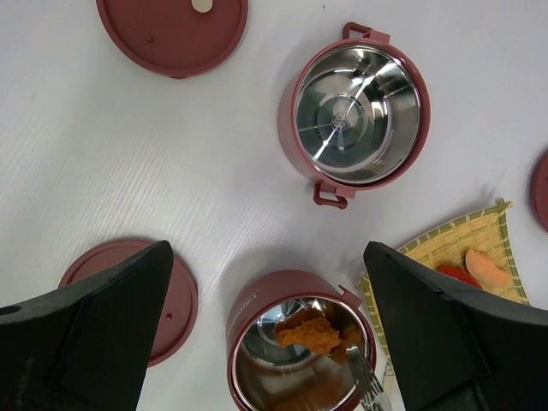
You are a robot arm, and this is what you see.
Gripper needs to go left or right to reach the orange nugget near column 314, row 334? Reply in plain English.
Compared with the jaws, the orange nugget near column 314, row 334 is off to the right.
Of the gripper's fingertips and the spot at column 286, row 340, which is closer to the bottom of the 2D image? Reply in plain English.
The spot at column 286, row 340 is nearer the bottom of the 2D image than the gripper's fingertips.
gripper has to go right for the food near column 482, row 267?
Yes
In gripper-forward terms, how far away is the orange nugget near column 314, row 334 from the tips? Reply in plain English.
Along the gripper's pointing direction, the orange nugget near column 314, row 334 lies ahead of the fingertips by 5.3cm.
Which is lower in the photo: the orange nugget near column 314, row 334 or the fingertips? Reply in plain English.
The orange nugget near column 314, row 334 is lower in the photo.
